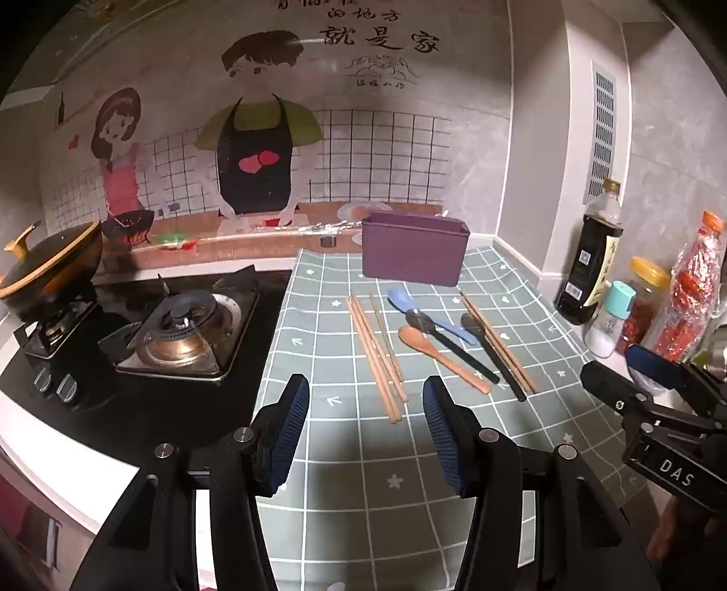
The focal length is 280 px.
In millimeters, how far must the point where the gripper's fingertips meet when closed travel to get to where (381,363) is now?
202

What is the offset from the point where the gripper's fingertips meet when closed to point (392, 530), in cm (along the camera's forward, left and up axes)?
(3.6, -2.2, -13.8)

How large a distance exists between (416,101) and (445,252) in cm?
31.1

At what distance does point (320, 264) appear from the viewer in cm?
53.6

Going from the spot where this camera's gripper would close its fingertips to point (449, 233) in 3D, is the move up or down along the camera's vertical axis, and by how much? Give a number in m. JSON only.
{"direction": "up", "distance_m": 0.157}

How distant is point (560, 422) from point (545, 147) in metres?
0.456

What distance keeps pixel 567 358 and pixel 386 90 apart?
559 millimetres

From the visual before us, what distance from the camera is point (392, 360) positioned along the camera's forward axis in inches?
13.20

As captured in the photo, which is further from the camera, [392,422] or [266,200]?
[266,200]

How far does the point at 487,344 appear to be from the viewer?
357 millimetres

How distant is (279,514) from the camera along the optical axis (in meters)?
0.172

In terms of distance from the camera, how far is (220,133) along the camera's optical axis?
43.1 cm

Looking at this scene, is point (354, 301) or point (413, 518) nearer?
point (413, 518)

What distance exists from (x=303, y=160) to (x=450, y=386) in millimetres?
476

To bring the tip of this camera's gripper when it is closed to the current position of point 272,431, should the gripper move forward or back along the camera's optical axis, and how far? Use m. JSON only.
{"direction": "back", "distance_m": 0.053}

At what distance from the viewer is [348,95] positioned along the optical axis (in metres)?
0.420

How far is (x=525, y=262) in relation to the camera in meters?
0.486

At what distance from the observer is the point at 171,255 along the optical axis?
1.787 ft

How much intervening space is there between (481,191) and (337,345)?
18.22 inches

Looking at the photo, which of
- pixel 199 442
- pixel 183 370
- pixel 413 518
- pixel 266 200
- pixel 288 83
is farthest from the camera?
pixel 266 200

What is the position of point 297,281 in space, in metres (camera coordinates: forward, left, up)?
(0.474, 0.116, 0.045)

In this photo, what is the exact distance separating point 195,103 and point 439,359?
2.152 feet

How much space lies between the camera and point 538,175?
41.1 cm

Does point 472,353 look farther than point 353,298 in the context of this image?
No

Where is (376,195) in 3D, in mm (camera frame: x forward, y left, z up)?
(541, -24, 230)

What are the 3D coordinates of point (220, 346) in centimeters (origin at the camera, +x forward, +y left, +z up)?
(32.7, 18.7, -5.0)

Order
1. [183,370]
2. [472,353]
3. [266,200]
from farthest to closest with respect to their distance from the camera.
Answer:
[266,200] > [472,353] > [183,370]
